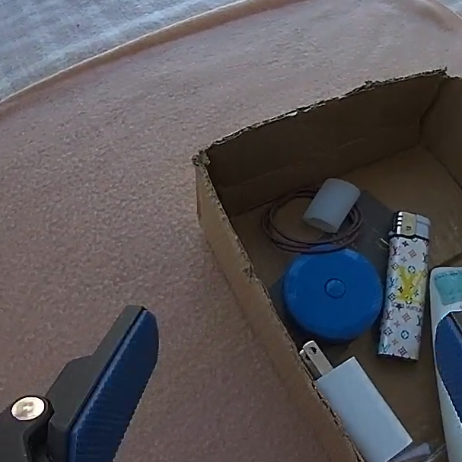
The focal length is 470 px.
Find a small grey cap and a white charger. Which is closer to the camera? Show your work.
Small grey cap: at (331, 203), depth: about 26.7 cm
White charger: at (361, 405), depth: about 18.9 cm
Depths: 18.9 < 26.7
Answer: white charger
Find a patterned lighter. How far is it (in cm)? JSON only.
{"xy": [403, 287], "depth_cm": 24.5}
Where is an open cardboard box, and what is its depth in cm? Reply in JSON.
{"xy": [219, 217], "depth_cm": 20.1}
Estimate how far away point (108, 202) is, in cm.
26.7
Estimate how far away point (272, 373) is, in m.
0.227
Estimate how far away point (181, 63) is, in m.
0.341
